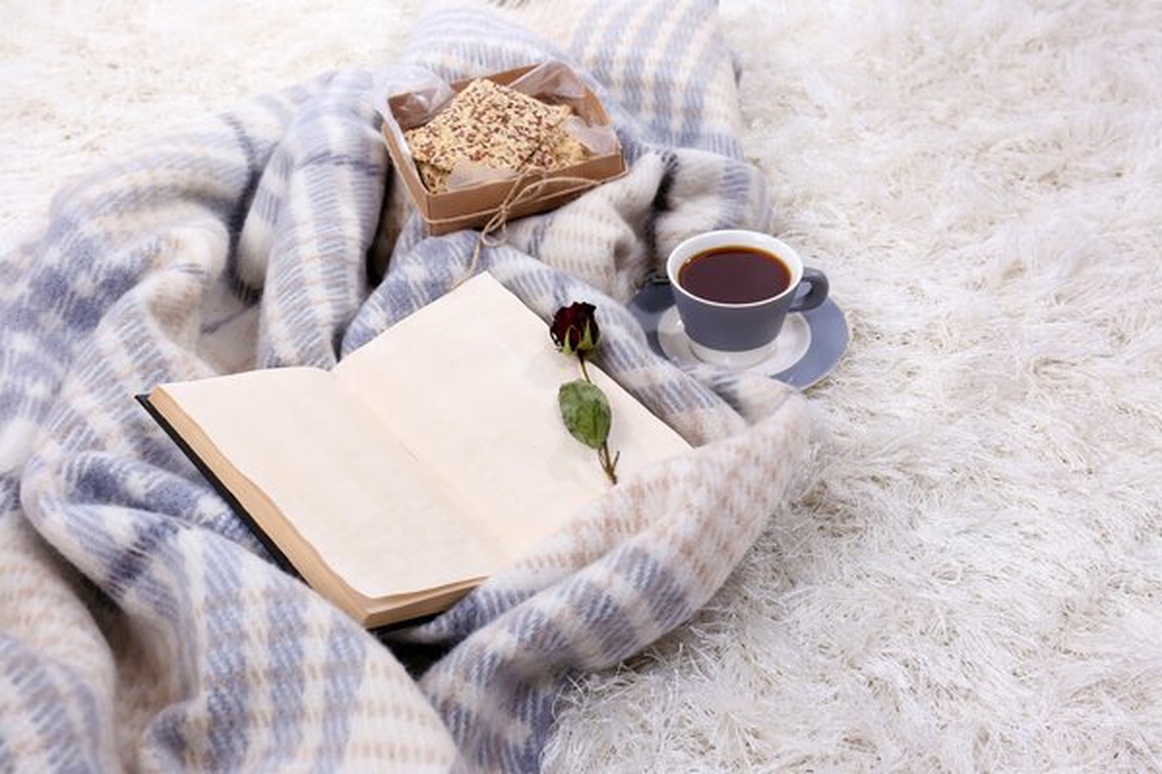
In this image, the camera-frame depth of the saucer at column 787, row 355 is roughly 1107 mm.
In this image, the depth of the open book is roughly 1008 mm.
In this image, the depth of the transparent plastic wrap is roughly 1236 mm.
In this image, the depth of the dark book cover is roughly 953 mm.
